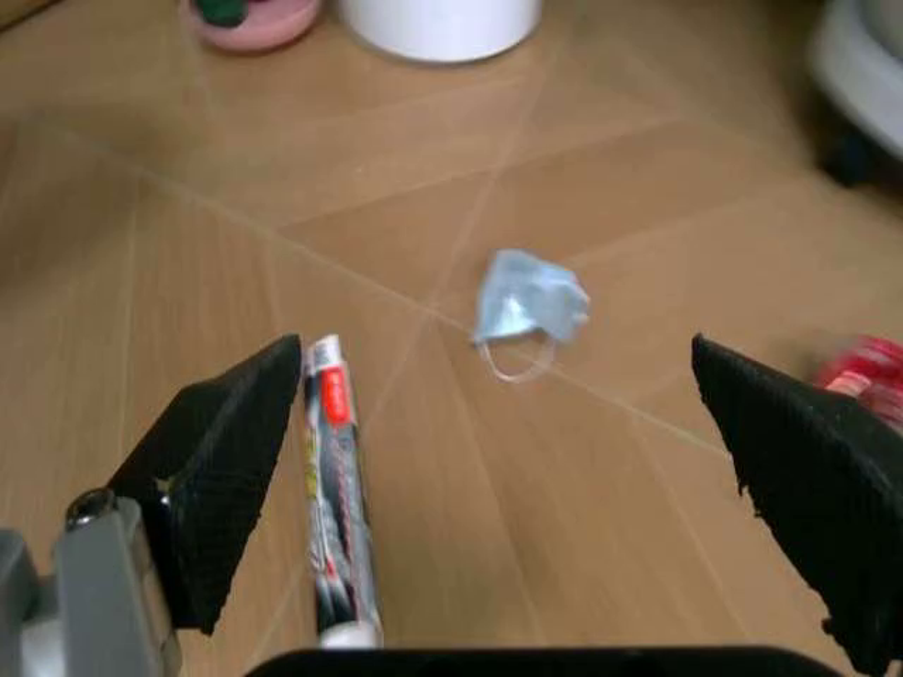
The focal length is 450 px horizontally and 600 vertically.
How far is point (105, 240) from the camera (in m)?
0.49
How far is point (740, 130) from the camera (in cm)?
61.5
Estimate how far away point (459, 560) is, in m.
0.34
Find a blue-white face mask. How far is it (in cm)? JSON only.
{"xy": [528, 295], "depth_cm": 40.5}
